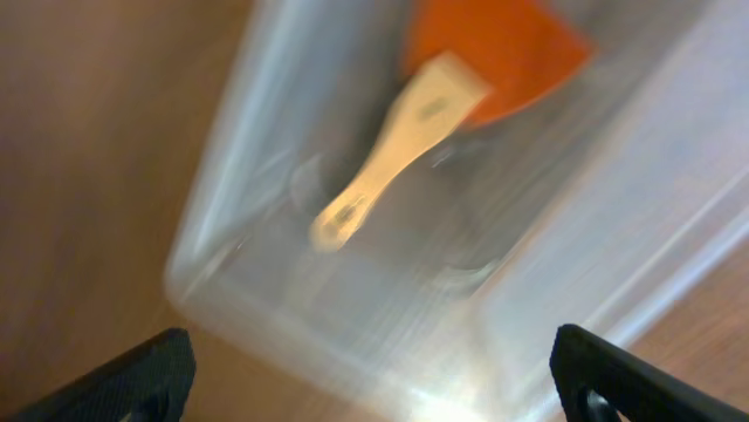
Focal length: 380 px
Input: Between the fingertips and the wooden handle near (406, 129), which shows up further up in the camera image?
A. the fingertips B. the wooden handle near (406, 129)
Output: B.
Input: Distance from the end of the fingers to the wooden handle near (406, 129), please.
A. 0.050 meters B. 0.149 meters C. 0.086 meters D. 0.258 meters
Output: B.
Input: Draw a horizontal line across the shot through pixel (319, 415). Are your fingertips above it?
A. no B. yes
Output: B.
